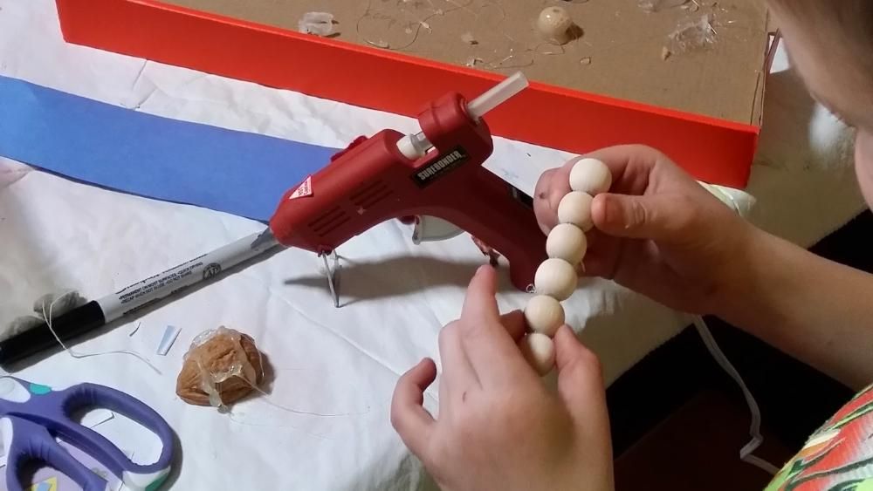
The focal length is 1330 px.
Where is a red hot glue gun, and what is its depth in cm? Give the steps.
Pixel: (419, 186)
Endpoints: (280, 201), (529, 199)
Span in pixels = sqrt((529 - 280)^2 + (201 - 199)^2) = 249 px
Physical span ≈ 11.4 cm
Distance from the camera = focal length * physical span / span in pixels = 1330 * 11.4 / 249 = 60.9 cm
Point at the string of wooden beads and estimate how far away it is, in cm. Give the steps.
Pixel: (562, 263)
Endpoints: (531, 364), (594, 159)
Span in pixels = sqrt((594 - 531)^2 + (364 - 159)^2) = 214 px
Physical span ≈ 9.4 cm
Distance from the camera = focal length * physical span / span in pixels = 1330 * 9.4 / 214 = 58.4 cm
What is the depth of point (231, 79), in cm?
75.8
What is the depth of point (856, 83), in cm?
49.3
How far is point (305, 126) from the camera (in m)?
0.73
